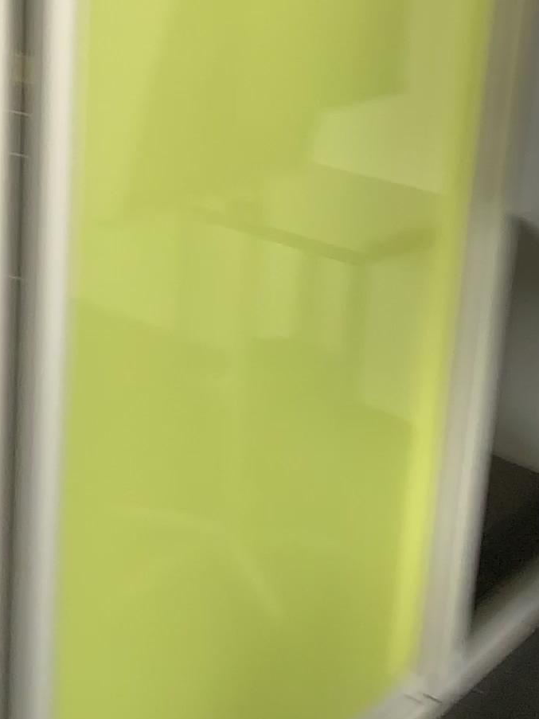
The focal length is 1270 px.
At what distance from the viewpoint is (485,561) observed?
3.12 m

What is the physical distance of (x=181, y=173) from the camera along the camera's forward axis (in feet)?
5.27

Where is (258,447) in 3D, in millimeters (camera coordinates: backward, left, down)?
(-1986, 16, 133)

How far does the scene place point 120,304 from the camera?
1620 mm

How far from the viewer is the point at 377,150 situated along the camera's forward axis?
1.94 metres

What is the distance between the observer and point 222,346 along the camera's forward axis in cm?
185

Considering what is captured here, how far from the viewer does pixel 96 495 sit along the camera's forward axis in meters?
1.70

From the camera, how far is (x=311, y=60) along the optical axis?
1814mm

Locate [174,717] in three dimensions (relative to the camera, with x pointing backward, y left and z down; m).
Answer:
(-1.99, 0.14, 0.52)

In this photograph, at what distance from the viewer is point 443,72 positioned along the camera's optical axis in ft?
6.61

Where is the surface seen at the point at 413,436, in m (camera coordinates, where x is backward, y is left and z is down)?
(-2.26, -0.25, 0.13)

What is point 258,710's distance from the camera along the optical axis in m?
2.24
